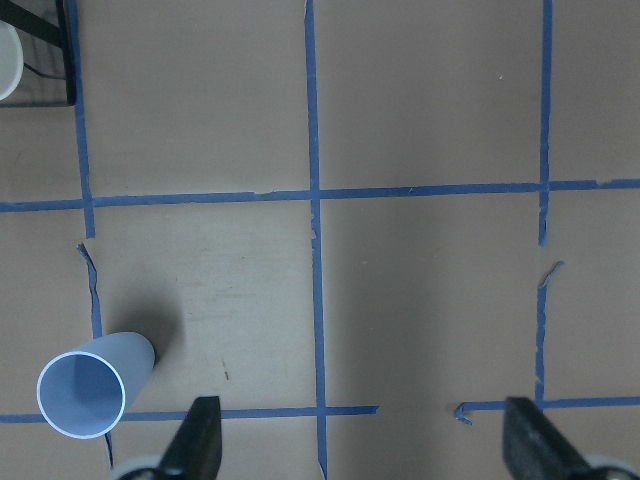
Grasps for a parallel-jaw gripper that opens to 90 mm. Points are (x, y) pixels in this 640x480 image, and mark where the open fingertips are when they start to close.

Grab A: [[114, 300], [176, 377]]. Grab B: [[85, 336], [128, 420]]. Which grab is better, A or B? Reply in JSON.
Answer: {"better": "B", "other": "misses"}

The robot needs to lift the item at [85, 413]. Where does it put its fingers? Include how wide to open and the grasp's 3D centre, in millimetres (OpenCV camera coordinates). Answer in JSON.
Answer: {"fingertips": [[60, 347], [127, 418]], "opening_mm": 90, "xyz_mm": [-217, 133, 433]}

